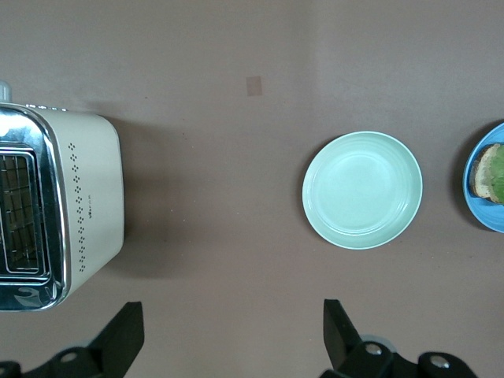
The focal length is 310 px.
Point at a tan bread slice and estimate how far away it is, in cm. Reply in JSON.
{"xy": [480, 185], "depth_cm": 50.2}
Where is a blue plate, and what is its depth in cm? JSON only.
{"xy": [489, 213], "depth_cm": 51.7}
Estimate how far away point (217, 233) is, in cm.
53.8
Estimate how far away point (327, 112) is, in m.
0.498
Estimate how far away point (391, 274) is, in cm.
55.2
